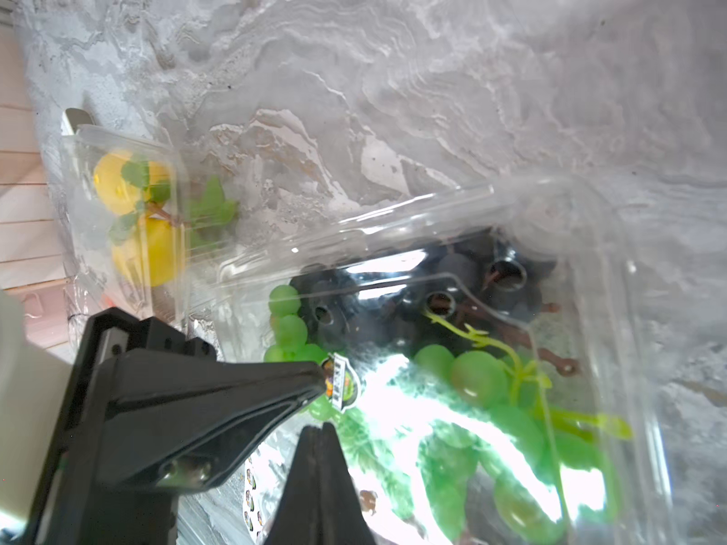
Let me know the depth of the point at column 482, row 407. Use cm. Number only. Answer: 11.6
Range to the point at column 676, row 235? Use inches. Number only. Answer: 4.8
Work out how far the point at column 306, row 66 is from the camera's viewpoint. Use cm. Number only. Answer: 17.8
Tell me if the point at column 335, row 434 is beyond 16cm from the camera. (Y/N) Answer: N
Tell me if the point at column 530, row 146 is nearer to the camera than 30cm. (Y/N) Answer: Y
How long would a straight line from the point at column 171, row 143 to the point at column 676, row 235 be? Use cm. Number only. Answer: 33.5
